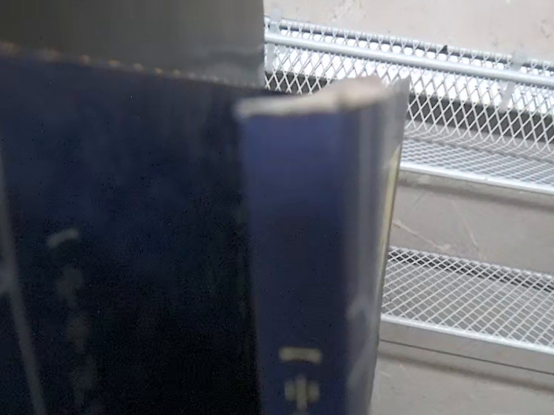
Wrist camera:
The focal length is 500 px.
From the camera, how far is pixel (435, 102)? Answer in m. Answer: ~0.335 m
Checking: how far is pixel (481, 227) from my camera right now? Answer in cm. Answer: ~36.7 cm
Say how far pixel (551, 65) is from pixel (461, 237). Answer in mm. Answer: ~121 mm
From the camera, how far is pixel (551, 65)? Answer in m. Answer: ~0.336 m
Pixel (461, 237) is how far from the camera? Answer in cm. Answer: ~37.0 cm
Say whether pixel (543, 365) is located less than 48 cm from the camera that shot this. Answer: Yes
